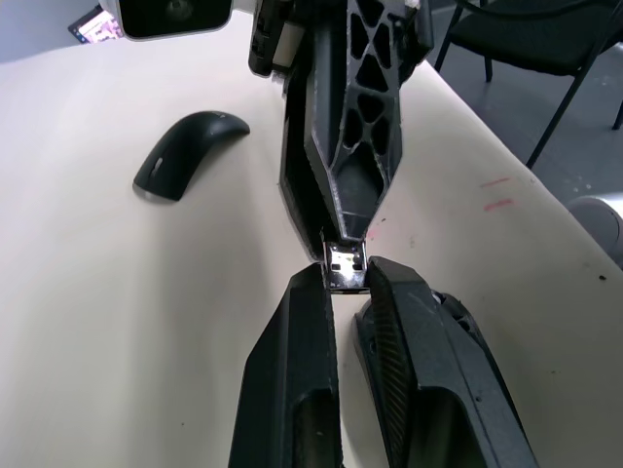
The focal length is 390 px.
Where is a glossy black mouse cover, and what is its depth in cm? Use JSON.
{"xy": [169, 166], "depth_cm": 31.5}
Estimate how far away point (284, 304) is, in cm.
7.8
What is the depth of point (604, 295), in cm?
20.0
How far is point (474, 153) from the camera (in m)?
0.287
